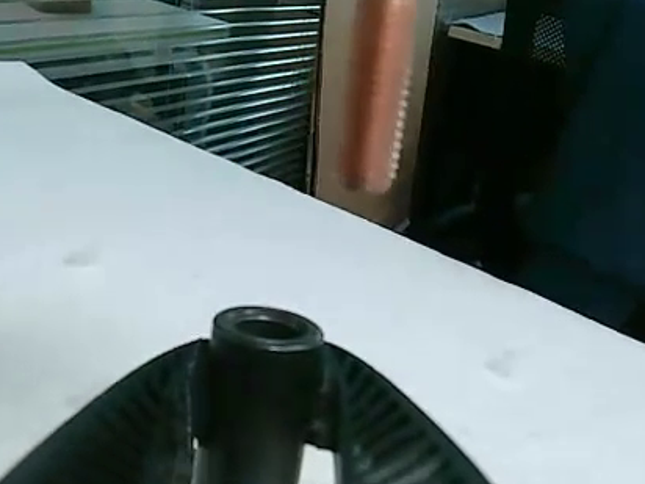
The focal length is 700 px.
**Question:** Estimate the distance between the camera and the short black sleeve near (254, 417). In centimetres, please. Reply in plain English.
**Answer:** The short black sleeve near (254, 417) lies at roughly 11.3 cm from the camera.

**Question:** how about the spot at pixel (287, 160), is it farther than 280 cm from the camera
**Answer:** no

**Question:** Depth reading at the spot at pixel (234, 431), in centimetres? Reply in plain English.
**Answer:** The distance between the lens and the spot at pixel (234, 431) is 11.4 cm.

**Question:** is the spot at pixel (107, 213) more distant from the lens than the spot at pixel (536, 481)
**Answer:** yes

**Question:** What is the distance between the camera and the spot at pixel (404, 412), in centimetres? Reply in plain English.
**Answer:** The depth of the spot at pixel (404, 412) is 10.6 cm.

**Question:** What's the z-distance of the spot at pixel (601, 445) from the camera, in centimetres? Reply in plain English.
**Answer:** The spot at pixel (601, 445) is at a depth of 33.4 cm.

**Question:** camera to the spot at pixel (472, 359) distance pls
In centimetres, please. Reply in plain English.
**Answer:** The spot at pixel (472, 359) sits 38.0 cm from the camera.

